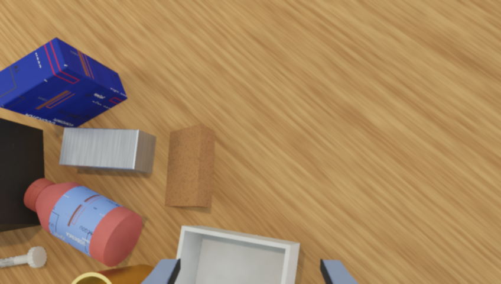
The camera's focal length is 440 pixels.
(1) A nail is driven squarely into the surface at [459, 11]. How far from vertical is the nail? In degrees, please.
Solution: 0 degrees
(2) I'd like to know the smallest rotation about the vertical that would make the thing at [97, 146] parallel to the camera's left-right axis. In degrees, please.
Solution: 5 degrees
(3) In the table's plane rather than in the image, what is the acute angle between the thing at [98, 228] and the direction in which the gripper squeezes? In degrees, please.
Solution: 24 degrees
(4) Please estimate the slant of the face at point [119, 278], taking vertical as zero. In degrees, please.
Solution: 0 degrees
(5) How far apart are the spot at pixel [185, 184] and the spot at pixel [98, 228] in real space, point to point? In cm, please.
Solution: 7.7 cm
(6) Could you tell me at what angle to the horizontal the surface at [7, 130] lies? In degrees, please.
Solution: 90 degrees
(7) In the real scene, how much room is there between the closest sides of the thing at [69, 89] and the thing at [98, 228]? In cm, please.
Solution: 5.0 cm
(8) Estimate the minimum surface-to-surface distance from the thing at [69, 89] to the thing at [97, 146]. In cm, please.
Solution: 1.1 cm
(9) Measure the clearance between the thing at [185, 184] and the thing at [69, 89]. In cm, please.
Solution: 5.7 cm
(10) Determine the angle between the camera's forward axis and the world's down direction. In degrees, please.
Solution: 19 degrees
